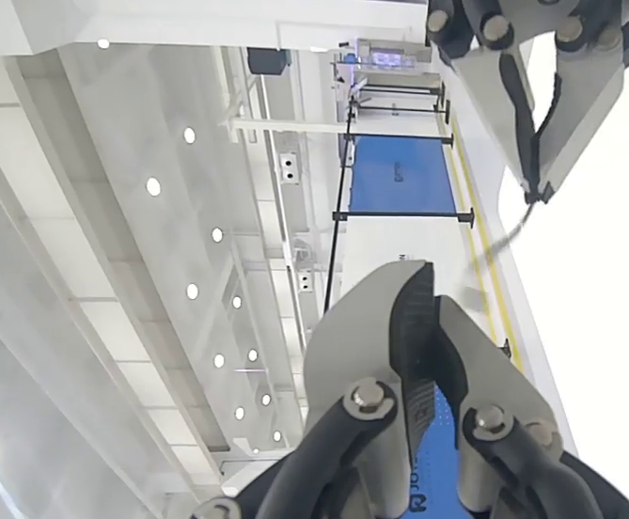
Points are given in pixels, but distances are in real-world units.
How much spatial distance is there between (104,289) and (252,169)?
91.58 inches

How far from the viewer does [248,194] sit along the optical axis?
21.022 ft

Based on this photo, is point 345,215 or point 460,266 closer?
point 460,266

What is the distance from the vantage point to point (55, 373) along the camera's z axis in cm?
487.5

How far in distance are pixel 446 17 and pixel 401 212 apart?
3536mm

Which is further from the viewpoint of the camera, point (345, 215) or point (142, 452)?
point (142, 452)

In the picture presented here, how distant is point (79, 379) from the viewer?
16.773 feet

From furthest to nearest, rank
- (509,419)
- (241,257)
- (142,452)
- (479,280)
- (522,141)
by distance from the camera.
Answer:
(241,257), (142,452), (479,280), (522,141), (509,419)

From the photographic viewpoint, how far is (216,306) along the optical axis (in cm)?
655.7

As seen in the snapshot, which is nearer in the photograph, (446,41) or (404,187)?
(446,41)

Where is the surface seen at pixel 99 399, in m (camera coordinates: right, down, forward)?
(-2.303, 1.516, 5.295)

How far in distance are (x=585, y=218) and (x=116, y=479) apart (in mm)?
6044

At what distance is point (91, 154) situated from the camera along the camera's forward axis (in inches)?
193.98

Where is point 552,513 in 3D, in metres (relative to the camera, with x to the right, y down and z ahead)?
(0.036, 0.040, 0.060)

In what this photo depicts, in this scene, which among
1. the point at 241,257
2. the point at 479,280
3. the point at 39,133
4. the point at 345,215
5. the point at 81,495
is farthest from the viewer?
the point at 241,257

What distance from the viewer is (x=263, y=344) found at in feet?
22.562

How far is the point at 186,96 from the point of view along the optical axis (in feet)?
19.361

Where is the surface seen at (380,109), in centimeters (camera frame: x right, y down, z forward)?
(71.8, -165.0, 504.1)

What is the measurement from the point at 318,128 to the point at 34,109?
8.996ft

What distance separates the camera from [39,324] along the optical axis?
15.650 ft

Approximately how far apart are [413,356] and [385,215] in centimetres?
353.0

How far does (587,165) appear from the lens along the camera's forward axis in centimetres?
43.3

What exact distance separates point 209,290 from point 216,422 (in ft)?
5.870
